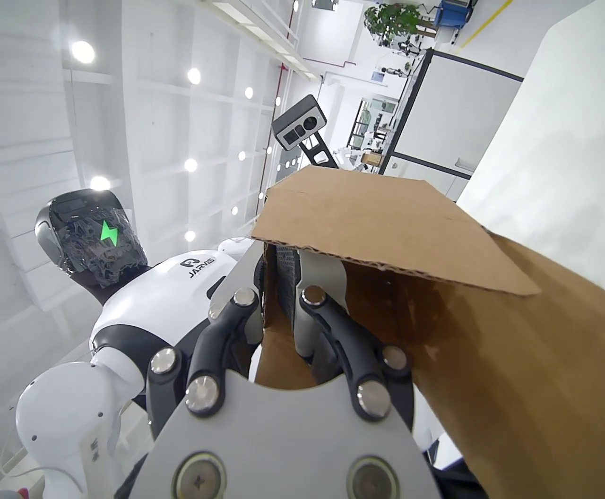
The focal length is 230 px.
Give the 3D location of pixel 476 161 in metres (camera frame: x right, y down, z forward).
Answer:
(0.724, -0.315, 0.853)

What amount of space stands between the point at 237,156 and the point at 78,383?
618.5 centimetres

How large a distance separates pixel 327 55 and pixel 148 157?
5.440 m

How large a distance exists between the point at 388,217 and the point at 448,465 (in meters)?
1.036

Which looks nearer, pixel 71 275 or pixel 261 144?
pixel 71 275

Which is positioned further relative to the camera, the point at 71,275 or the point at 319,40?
the point at 319,40

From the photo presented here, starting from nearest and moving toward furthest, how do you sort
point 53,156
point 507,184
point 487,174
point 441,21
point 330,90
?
point 507,184, point 487,174, point 53,156, point 441,21, point 330,90

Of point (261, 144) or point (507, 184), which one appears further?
point (261, 144)

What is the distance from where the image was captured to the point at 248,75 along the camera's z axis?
5.348 m

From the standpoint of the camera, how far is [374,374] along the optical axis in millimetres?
61

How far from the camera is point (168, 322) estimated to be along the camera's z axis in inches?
13.95

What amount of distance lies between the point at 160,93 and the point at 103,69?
2.640 ft

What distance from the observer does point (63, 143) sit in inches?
113.68

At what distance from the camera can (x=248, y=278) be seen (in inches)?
3.89

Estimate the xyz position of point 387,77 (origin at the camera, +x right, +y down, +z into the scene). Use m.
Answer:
(2.476, -4.274, 5.701)

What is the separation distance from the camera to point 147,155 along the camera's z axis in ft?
12.412

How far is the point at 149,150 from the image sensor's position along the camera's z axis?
12.435 feet

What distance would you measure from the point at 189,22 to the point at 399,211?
18.152ft

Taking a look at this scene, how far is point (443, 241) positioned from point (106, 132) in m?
4.638

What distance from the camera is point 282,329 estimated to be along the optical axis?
0.385 feet

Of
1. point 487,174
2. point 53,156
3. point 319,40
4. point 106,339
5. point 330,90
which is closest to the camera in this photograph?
point 106,339

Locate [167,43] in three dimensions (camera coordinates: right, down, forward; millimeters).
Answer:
(-2035, -3225, 3507)

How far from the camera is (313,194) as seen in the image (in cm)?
9.5
